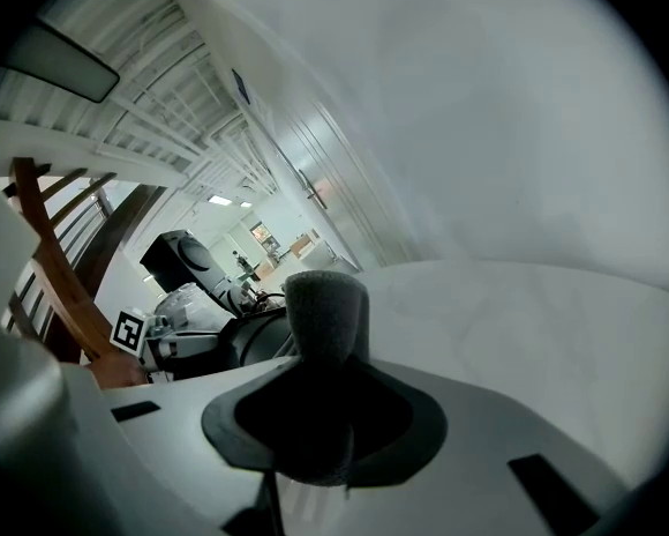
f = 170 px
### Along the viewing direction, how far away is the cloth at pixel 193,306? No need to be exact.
Estimated at 1043 mm.

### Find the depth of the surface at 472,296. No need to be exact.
About 154 mm.

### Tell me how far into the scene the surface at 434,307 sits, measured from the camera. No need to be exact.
178 mm or so.

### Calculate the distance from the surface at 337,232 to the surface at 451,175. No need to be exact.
I'd say 1298 mm.

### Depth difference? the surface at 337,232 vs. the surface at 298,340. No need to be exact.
About 1399 mm.

